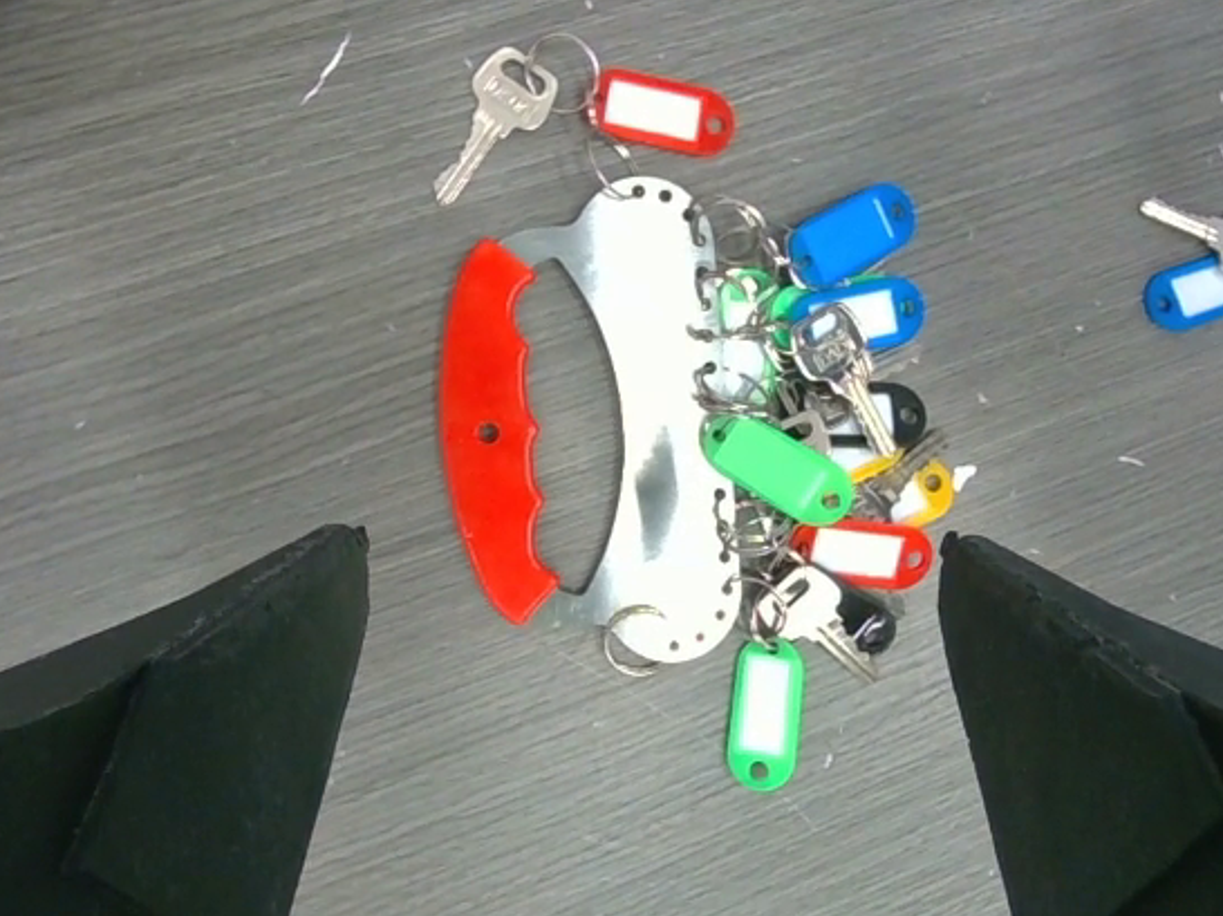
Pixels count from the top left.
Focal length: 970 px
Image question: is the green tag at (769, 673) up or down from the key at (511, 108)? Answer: down
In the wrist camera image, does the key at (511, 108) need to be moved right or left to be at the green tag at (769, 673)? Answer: right
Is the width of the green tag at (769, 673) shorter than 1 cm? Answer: nope
